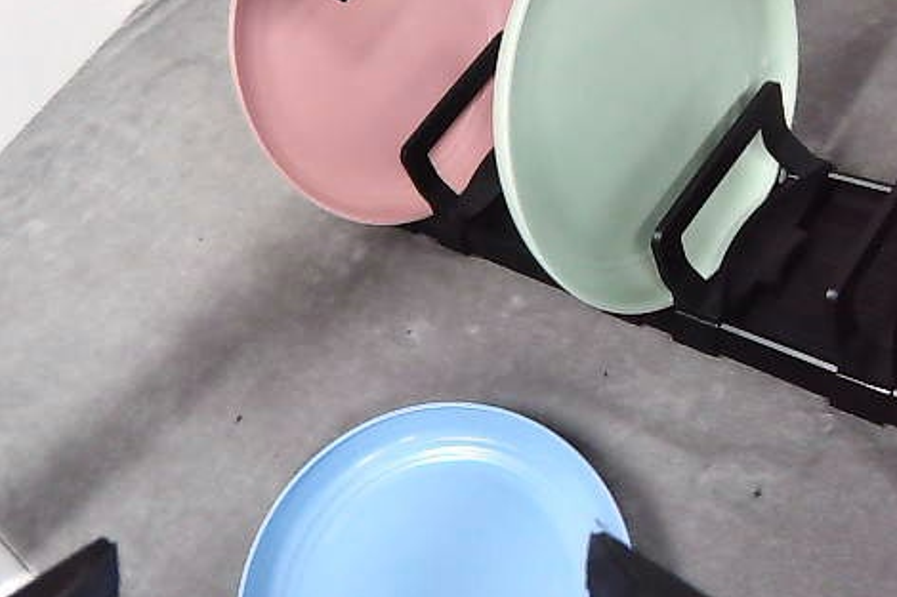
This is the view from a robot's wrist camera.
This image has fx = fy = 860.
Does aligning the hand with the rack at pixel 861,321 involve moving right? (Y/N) Y.
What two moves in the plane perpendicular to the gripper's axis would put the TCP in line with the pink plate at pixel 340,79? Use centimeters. 0.5 left, 4.1 up
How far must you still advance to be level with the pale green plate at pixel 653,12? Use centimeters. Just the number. 33.3
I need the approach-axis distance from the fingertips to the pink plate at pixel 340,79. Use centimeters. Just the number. 44.4
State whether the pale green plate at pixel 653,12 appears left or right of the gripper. right
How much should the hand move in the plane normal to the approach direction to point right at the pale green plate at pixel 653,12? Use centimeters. 14.3 right, 7.6 up
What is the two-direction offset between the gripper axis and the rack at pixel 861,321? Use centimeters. 23.0 right, 5.4 down
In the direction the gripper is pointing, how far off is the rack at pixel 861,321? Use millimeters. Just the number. 265
